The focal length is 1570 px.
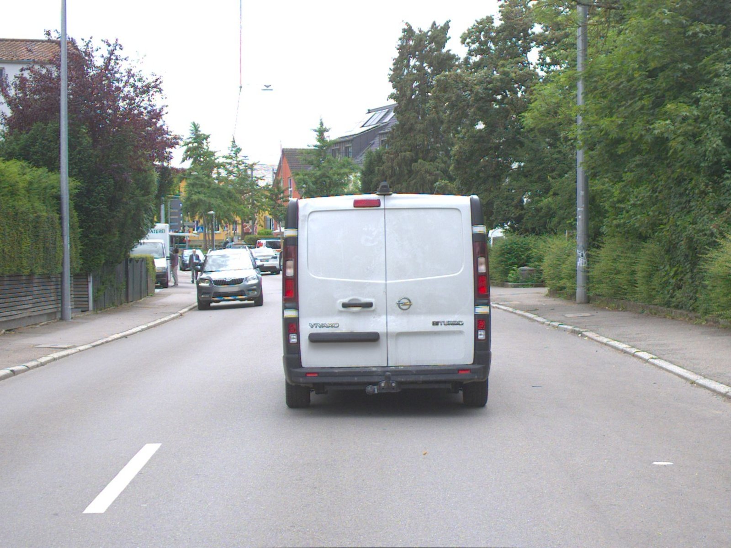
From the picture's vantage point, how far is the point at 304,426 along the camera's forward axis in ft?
43.8

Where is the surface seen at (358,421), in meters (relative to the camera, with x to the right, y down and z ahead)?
(-0.06, 1.28, 13.66)

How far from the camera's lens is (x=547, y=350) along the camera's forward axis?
71.8ft

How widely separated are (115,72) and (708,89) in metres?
16.6

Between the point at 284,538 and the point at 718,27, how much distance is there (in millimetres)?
20159

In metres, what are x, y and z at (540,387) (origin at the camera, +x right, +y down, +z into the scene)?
(1.86, 1.20, 16.60)

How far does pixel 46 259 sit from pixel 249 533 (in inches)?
881

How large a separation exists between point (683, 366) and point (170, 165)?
78.2 feet

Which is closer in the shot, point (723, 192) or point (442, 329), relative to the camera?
point (442, 329)

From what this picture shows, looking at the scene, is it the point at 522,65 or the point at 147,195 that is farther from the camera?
the point at 522,65

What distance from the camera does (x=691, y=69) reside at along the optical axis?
1060 inches

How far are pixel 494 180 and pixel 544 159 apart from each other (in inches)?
125

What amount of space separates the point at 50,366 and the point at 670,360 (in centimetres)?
827

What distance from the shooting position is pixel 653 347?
2190 centimetres

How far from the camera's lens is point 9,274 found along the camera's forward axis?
2727cm

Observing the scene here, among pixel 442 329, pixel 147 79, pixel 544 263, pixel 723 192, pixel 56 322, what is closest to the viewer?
pixel 442 329

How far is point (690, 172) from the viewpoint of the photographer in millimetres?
27353

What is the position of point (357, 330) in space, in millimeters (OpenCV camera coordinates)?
(-67, 473, 13228)

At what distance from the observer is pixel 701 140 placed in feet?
84.1

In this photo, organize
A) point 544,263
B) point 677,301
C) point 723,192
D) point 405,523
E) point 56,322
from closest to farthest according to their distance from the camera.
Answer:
point 405,523 < point 723,192 < point 677,301 < point 56,322 < point 544,263

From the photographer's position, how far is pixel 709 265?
2704cm

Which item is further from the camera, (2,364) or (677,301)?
(677,301)

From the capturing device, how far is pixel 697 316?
27.3m
